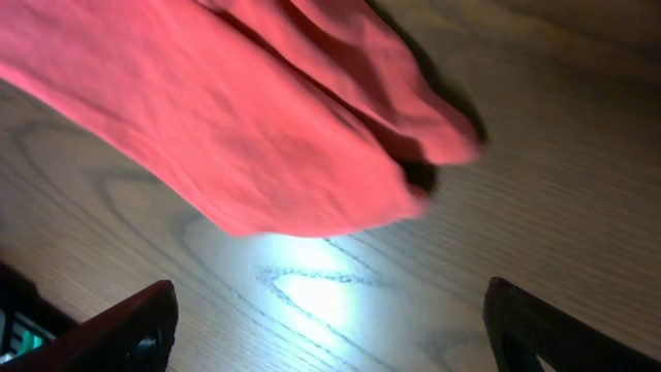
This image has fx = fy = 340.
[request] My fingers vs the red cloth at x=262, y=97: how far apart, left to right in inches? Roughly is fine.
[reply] The lateral offset of the red cloth at x=262, y=97 from the gripper fingertips is 2 inches to the left.
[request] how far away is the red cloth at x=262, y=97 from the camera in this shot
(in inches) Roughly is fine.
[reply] In camera coordinates, the red cloth at x=262, y=97 has a depth of 10 inches.
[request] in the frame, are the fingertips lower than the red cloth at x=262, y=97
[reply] Yes.
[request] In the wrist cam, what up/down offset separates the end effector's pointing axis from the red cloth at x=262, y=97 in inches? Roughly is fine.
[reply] In end-effector coordinates, the vertical delta from the gripper's pointing axis to the red cloth at x=262, y=97 is 1 inch up.
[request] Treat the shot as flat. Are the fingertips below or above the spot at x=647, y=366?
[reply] In the shot, the fingertips are above the spot at x=647, y=366.
